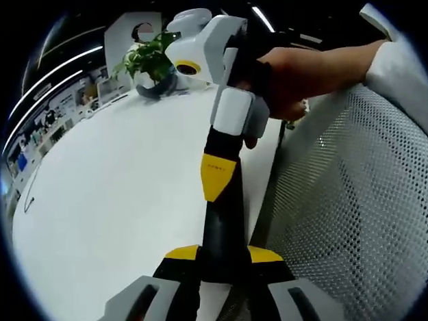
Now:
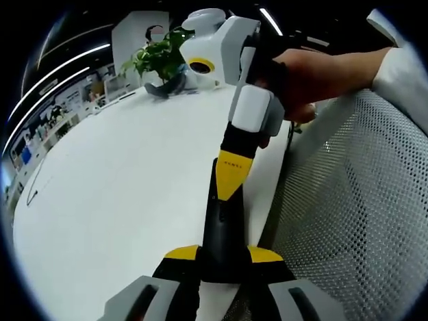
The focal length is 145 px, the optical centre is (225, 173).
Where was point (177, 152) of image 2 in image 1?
[168, 154]
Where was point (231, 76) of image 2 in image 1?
[217, 78]
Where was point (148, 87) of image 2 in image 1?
[139, 90]
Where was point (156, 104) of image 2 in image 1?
[148, 106]
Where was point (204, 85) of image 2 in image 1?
[195, 86]
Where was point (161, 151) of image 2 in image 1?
[153, 154]
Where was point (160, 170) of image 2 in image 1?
[153, 173]
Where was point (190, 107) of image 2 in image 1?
[182, 108]
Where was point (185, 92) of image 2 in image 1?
[176, 92]
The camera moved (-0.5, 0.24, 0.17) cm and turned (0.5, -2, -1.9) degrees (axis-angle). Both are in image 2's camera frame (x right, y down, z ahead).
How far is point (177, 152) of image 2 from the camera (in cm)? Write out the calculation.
In image 1: (168, 154)
Lens distortion: small
With the camera's turn undone = (168, 154) rotated by (-0.5, 2, 1.9) degrees = (174, 154)
Disparity in x = 174 - 177 = -3 px, too small to triangulate
Depth ≈ 22.6 cm
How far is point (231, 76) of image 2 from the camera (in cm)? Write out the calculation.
In image 1: (217, 78)
Lens distortion: too large to triangulate
Depth ≈ 12.8 cm
